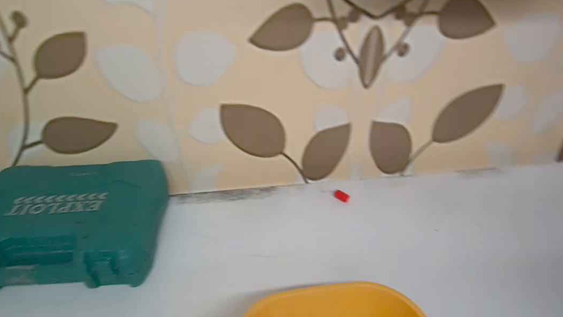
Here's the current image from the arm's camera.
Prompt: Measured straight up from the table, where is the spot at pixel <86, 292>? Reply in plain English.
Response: It's 0 mm up.

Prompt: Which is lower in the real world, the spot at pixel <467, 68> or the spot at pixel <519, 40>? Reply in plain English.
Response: It's the spot at pixel <467, 68>.

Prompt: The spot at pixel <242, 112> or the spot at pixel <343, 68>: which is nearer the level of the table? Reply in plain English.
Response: It's the spot at pixel <242, 112>.

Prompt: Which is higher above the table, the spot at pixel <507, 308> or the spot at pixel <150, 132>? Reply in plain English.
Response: It's the spot at pixel <150, 132>.

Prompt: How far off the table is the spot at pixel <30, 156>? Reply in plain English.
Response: Its height is 68 mm.

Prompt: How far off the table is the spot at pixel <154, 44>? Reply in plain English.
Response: It's 201 mm up.

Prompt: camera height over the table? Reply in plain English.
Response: The camera is at 319 mm.

